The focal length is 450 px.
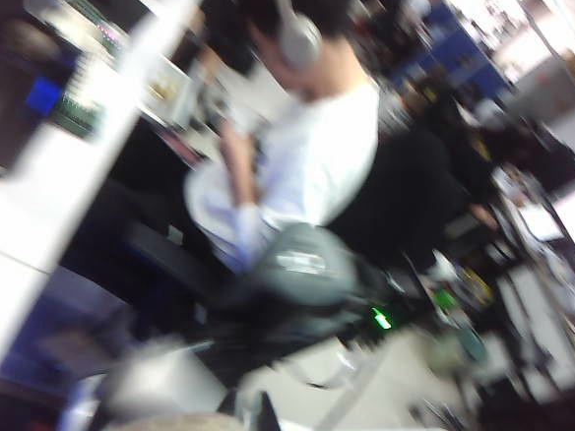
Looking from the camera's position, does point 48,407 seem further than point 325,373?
No

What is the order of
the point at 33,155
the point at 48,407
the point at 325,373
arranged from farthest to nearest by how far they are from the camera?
the point at 325,373, the point at 48,407, the point at 33,155

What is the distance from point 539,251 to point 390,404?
1.539 metres

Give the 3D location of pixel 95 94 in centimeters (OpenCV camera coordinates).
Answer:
(-35.3, -22.2, 83.3)

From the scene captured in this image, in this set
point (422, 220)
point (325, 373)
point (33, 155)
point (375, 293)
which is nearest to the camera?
point (375, 293)

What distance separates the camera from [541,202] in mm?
3412

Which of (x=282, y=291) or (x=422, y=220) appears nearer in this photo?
(x=282, y=291)

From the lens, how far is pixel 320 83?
0.843 m

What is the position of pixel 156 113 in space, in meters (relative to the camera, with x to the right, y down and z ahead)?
(-0.433, -0.336, 1.483)

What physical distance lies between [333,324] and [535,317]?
2.777 m

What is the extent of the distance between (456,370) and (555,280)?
0.871m

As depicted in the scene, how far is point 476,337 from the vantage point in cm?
270.5

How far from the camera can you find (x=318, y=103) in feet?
2.861

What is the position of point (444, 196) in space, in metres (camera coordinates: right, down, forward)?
(0.336, -0.041, 0.956)

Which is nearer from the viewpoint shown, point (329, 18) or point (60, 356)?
point (329, 18)

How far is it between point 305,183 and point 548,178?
133.51 inches

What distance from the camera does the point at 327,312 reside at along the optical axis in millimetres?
342

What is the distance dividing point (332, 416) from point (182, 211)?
4.279 ft

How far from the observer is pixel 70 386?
4.309ft

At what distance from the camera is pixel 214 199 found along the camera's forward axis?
3.594ft

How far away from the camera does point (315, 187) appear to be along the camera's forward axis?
86.8 centimetres

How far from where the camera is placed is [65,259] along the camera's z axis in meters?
1.063

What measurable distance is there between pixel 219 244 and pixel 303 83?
17.08 inches
